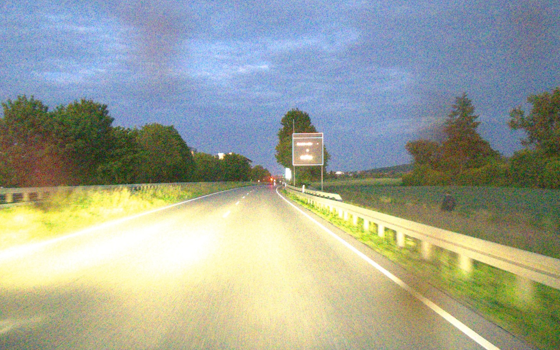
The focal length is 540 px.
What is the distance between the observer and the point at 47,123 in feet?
169

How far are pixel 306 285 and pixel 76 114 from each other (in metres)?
52.8

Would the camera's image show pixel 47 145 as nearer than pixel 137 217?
No

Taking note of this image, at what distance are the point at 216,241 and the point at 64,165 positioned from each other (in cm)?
4456

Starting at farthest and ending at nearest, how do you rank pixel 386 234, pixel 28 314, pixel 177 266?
1. pixel 386 234
2. pixel 177 266
3. pixel 28 314

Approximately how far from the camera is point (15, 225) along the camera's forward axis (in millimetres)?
14349

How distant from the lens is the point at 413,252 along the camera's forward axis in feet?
37.3

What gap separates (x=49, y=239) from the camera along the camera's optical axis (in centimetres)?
1353

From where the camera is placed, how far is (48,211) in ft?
59.3

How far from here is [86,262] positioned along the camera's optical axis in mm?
9856

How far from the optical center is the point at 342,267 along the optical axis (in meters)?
9.66

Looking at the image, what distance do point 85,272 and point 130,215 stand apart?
46.7 ft

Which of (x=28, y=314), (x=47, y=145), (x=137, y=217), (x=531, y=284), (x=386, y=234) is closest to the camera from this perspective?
(x=28, y=314)

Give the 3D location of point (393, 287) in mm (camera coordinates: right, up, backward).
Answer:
(1634, -1535, -7810)

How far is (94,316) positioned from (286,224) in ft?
43.5

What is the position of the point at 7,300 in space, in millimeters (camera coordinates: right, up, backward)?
(-3453, -1513, -6827)

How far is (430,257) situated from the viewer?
1064cm

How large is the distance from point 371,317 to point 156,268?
457 centimetres

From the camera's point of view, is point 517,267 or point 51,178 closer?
point 517,267

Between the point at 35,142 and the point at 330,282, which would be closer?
the point at 330,282

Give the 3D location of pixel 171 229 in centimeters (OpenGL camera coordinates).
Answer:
(-328, -159, -1640)

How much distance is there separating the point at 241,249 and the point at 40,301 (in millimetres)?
5687

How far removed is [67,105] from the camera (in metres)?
65.4
